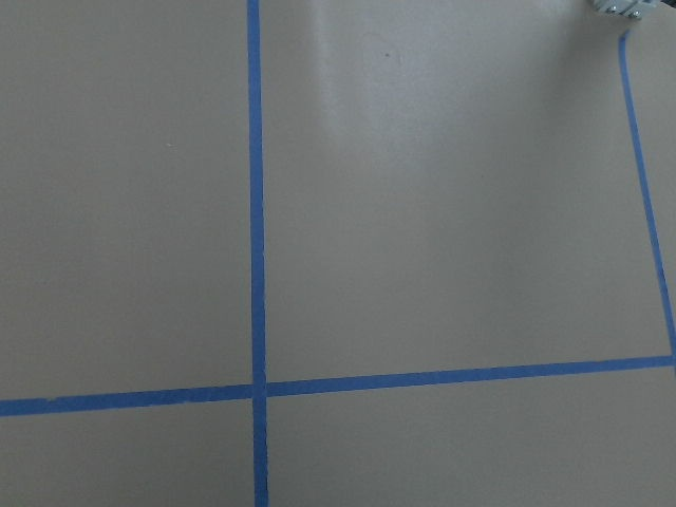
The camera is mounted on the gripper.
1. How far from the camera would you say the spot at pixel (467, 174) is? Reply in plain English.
Seen from the camera, the spot at pixel (467, 174) lies at a depth of 17.5 inches.
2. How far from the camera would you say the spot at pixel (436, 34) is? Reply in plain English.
Seen from the camera, the spot at pixel (436, 34) lies at a depth of 18.3 inches.
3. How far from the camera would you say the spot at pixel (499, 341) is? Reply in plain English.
Seen from the camera, the spot at pixel (499, 341) lies at a depth of 16.5 inches.
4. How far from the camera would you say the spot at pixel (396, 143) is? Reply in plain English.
Seen from the camera, the spot at pixel (396, 143) lies at a depth of 16.9 inches.
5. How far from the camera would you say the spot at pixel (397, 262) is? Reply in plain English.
Seen from the camera, the spot at pixel (397, 262) lies at a depth of 16.0 inches.
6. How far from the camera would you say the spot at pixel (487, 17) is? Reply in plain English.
Seen from the camera, the spot at pixel (487, 17) lies at a depth of 19.1 inches.
